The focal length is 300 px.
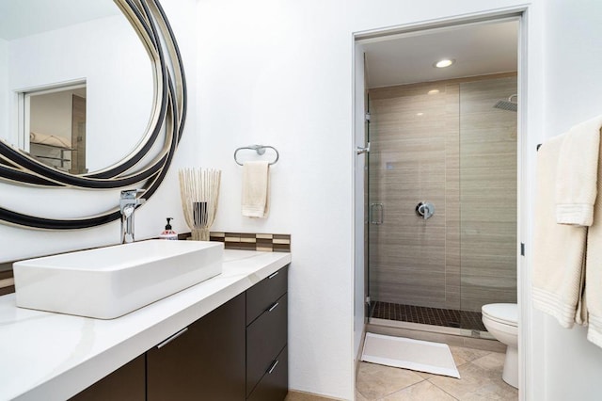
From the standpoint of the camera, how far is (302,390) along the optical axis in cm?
173

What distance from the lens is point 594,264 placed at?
0.88 metres

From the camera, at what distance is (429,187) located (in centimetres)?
298

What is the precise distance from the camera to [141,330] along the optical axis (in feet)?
2.29

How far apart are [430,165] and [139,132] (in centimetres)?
257

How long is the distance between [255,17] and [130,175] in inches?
48.3

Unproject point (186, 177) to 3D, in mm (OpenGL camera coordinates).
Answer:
(-681, 137, -1767)

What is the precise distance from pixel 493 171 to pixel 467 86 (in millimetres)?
848

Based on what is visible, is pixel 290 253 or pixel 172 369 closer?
pixel 172 369

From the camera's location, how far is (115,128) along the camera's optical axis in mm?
1354

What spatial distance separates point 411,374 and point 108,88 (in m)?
2.42

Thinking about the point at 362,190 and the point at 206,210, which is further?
the point at 362,190

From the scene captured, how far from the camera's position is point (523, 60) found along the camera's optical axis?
151cm

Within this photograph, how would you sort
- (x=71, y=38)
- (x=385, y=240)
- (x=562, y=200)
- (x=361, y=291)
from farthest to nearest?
(x=385, y=240), (x=361, y=291), (x=71, y=38), (x=562, y=200)

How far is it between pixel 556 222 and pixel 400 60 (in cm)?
196

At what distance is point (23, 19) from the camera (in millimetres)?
1031

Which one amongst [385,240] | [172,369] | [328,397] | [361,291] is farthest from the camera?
[385,240]

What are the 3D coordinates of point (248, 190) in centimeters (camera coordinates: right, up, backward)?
(-31, 6, -176)

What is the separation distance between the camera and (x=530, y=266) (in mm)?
1487

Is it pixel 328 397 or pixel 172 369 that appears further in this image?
pixel 328 397

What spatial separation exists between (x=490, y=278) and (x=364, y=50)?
227cm

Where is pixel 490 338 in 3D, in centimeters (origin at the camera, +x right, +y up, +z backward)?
(152, -111, -238)

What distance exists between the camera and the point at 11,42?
99 cm
